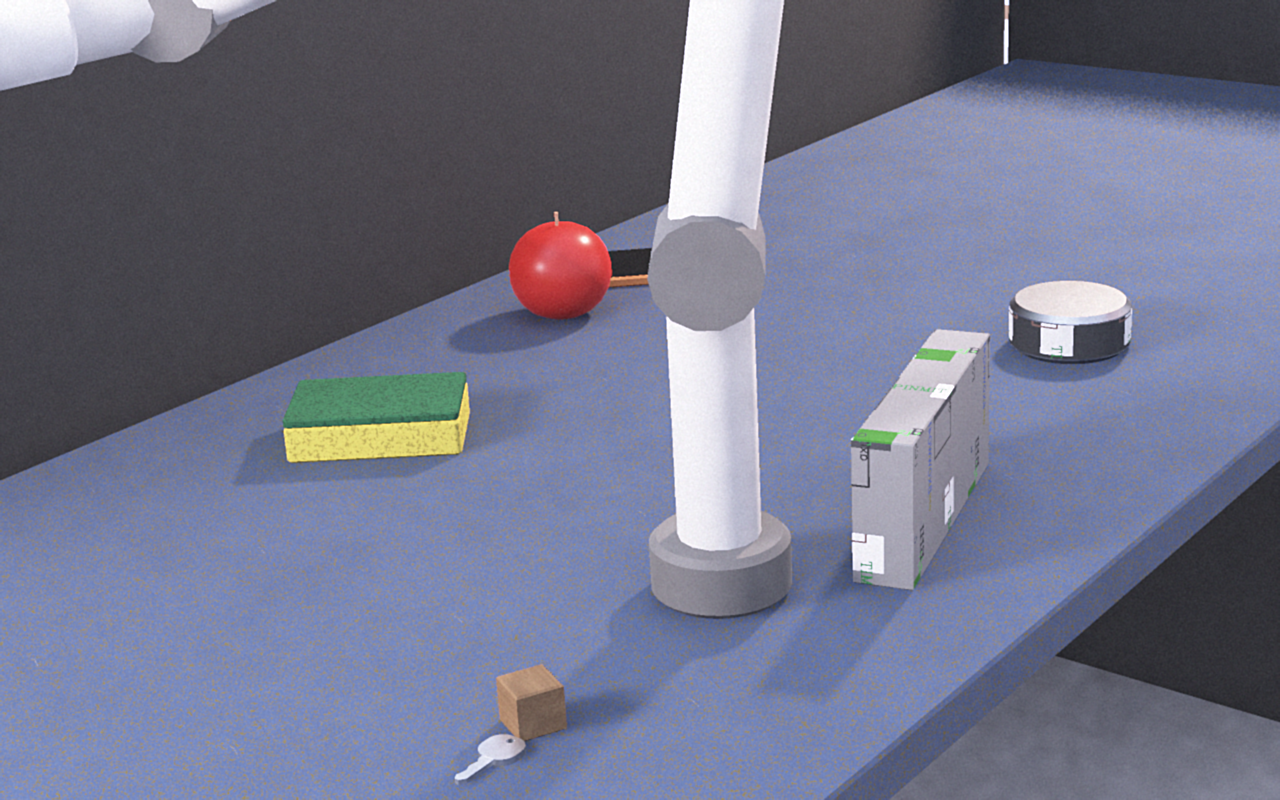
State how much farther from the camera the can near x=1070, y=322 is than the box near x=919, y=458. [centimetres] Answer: 30 cm
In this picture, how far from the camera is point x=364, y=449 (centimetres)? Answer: 132 cm
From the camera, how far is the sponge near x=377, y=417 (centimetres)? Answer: 131 cm
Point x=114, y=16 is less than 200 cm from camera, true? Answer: yep
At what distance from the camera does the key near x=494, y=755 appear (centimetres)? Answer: 97 cm
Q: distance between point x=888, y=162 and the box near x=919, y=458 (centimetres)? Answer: 87 cm
